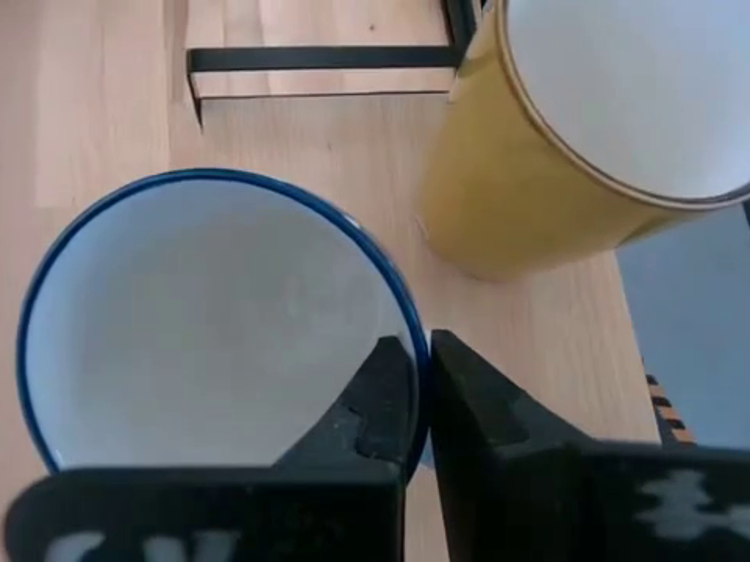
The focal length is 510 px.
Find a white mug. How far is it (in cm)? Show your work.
Pixel: (219, 295)
Edge pixels: (21, 322), (416, 313)
Apparent size = √((416 - 21)² + (322 - 313)²) = 395 px
True size ≈ 8.4 cm
Distance from the camera = focal length · true size / apparent size = 510 · 8.4 / 395 = 10.8 cm
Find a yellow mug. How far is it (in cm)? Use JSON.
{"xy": [625, 125], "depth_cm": 13.8}
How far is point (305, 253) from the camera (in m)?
0.110
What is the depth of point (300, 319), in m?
0.118
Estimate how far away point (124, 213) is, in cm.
10.8
